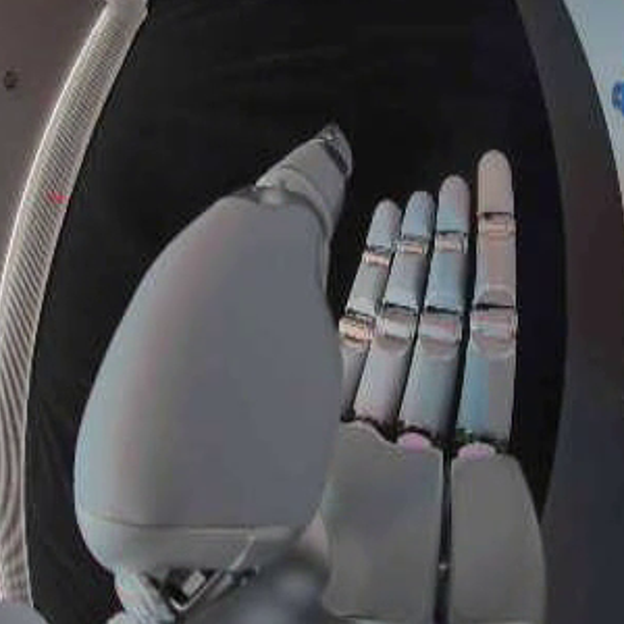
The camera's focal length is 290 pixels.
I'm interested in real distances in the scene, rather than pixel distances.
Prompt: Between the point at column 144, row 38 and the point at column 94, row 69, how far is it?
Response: Approximately 0.285 m

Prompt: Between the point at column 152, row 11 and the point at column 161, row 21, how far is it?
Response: Approximately 0.204 m

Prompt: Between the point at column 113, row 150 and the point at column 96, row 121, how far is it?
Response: Approximately 0.322 m

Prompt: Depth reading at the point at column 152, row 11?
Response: Approximately 0.974 m

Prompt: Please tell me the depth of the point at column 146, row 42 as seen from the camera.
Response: Approximately 0.927 m

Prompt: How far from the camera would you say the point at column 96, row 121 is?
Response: Approximately 0.934 m

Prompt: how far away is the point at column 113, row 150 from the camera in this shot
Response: Approximately 0.841 m

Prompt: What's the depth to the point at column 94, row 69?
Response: Approximately 0.855 m

